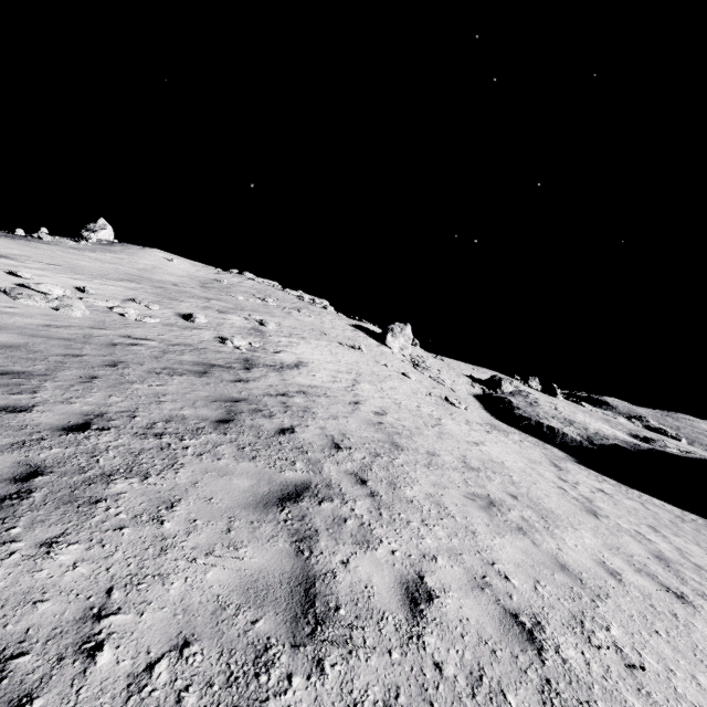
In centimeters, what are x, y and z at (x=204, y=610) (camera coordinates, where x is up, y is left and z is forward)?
(-193, 112, 266)

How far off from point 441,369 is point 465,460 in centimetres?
2895

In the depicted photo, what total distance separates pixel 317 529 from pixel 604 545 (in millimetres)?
5997

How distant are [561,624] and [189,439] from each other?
527 centimetres

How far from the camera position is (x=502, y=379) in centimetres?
4081

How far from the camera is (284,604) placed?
2.91 m

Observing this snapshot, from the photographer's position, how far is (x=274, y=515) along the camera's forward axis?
161 inches

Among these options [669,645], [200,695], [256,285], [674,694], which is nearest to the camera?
[200,695]

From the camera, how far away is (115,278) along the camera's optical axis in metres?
20.5

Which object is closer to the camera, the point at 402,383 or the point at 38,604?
the point at 38,604

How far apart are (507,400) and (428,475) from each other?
87.0 feet

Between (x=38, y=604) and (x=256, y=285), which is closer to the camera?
(x=38, y=604)

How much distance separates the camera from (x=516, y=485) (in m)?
8.85

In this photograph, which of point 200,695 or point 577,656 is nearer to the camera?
point 200,695

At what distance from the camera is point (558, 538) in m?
6.18

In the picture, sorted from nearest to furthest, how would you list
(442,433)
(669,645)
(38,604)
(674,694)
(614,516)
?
(38,604)
(674,694)
(669,645)
(614,516)
(442,433)

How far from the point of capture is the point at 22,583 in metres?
2.46

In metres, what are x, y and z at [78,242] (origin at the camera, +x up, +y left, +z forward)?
(10.54, 26.06, 33.56)

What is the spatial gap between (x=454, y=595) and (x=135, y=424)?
16.3 ft

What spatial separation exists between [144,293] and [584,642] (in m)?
22.0

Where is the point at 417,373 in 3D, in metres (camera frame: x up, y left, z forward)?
(-1.72, -5.34, 29.73)

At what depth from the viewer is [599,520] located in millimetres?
8305

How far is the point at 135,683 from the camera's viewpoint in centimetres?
207
